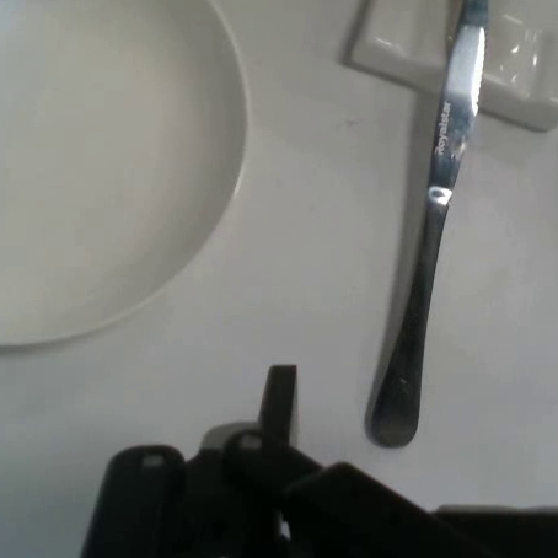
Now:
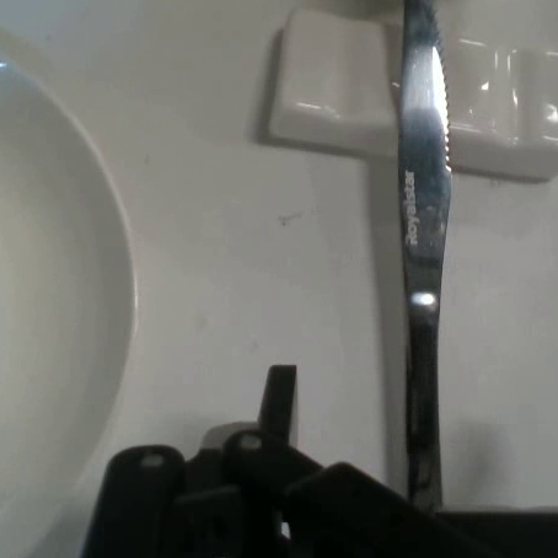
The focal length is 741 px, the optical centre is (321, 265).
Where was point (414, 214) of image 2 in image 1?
[445, 133]
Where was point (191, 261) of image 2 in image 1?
[279, 139]
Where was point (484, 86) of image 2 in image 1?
[514, 50]
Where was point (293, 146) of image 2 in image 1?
[365, 71]
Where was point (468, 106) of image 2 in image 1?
[500, 63]
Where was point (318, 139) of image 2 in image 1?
[386, 69]
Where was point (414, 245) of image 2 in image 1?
[440, 155]
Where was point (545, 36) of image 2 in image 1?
out of view
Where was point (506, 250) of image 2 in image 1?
[506, 176]
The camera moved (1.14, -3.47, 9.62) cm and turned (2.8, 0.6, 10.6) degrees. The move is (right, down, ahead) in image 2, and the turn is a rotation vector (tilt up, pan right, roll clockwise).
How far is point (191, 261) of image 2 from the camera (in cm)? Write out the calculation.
In image 1: (279, 139)
Lens distortion: small
Without the rotation = (279, 139) rotated by (-2.8, -0.6, -10.6) degrees = (253, 186)
Shift in y = 186 - 261 = -75 px
Pixels from centre = 186 - 265 = -79 px
Depth = (focal length * move down - pixels from centre * move ahead) / shift = (741 * (-3.47) - (-79) * 9.62) / (-75) = (-2571.27 - (-759.98)) / (-75) = -1811.29 / (-75) = 24.2 cm
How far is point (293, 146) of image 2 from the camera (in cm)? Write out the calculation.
In image 1: (365, 71)
Lens distortion: small
Without the rotation = (365, 71) rotated by (-2.8, -0.6, -10.6) degrees = (324, 105)
Shift in y = 105 - 146 = -41 px
Pixels from centre = 105 - 265 = -160 px
Depth = (focal length * move down - pixels from centre * move ahead) / shift = (741 * (-3.47) - (-160) * 9.62) / (-41) = (-2571.27 - (-1539.2)) / (-41) = -1032.07 / (-41) = 25.2 cm
